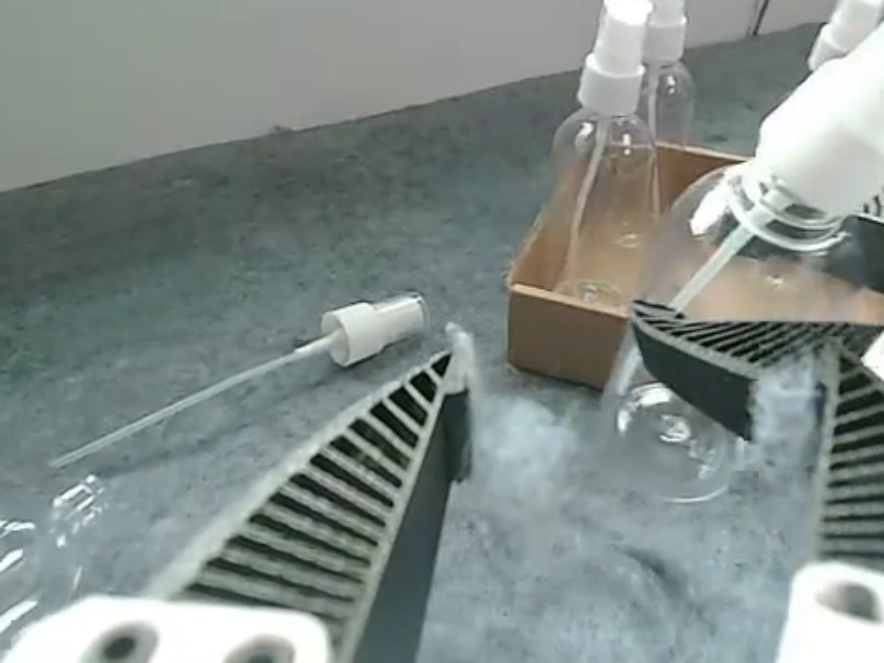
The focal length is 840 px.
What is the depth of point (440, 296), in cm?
38.8
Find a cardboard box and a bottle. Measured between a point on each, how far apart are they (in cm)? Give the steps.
Cardboard box: at (563, 338), depth: about 33.2 cm
Bottle: at (604, 152), depth: about 33.2 cm
Difference across the image: about 7.5 cm
Depth difference = 33.2 - 33.2 = 0.0 cm
Total distance = sqrt(difference across the image^2 + depth difference^2) = sqrt(7.5^2 + 0.0^2) = 7.5 cm
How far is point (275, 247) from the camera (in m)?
0.41
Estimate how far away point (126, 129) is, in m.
0.46
